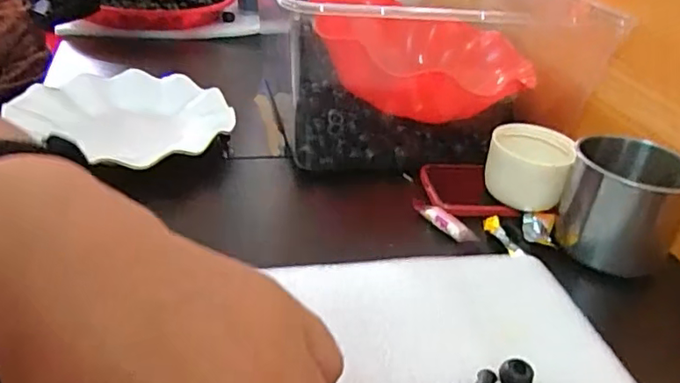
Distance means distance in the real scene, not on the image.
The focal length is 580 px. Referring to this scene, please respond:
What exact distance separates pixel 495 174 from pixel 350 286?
16.4cm

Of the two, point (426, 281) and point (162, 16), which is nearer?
point (426, 281)

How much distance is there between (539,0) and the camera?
64.1cm

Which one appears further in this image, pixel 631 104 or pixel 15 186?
pixel 631 104

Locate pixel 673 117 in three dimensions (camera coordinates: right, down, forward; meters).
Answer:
(0.257, -0.057, 0.446)

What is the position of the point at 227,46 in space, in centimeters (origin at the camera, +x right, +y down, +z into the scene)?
(-14.7, -19.0, 75.7)

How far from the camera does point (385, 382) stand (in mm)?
300

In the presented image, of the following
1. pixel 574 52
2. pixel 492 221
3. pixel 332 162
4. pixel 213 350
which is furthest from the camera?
pixel 574 52

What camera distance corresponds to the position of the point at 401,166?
50.2cm

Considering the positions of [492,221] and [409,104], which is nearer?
[492,221]

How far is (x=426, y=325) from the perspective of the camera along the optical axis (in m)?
0.340

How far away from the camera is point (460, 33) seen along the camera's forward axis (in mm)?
670

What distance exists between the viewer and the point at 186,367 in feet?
0.496

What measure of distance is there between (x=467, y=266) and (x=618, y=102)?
0.229m

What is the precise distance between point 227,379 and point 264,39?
66.3cm

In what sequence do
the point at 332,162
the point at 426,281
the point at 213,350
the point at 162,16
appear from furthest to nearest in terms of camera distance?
1. the point at 162,16
2. the point at 332,162
3. the point at 426,281
4. the point at 213,350

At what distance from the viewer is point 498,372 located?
303 mm

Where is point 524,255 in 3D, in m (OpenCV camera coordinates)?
(0.132, 0.046, 0.415)

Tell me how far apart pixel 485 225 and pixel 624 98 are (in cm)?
17.1

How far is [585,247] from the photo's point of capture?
0.416m

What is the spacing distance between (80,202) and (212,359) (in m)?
0.077

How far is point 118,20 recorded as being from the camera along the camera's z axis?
0.724m

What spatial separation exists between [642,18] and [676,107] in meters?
0.081
